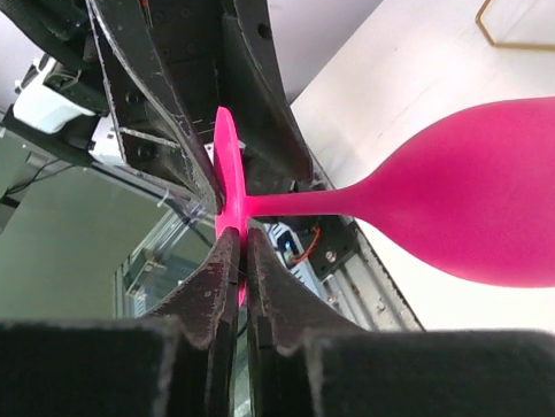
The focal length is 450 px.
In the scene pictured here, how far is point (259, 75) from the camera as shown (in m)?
0.216

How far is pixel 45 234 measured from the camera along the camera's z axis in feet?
3.402

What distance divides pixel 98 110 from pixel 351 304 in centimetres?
35.6

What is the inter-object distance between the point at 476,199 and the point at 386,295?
38.2 cm

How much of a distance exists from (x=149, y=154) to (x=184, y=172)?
0.122 ft

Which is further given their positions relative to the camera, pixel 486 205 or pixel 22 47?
pixel 22 47

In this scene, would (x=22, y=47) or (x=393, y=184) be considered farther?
(x=22, y=47)

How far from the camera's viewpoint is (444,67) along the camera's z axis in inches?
22.99

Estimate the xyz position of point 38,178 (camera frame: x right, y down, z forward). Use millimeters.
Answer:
(-437, -54, 788)

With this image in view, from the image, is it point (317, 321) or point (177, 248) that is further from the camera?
point (177, 248)

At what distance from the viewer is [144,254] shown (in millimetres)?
960

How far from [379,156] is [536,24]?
0.228m

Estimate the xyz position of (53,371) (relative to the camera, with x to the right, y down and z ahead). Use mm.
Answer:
(-16, 12, 32)

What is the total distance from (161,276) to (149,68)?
793 mm

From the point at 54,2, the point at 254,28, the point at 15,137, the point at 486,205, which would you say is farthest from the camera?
the point at 15,137

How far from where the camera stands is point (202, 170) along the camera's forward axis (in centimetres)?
18.5

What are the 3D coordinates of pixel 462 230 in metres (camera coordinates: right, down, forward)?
(0.061, 0.007, 0.154)

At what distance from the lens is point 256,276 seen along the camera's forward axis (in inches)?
3.98

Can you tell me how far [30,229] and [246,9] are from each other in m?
0.980

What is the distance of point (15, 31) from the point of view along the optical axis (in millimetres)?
634

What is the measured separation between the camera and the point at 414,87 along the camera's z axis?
1.989 ft

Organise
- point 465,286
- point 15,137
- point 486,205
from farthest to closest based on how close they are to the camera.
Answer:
point 15,137 > point 465,286 > point 486,205

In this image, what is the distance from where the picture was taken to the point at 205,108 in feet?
0.808
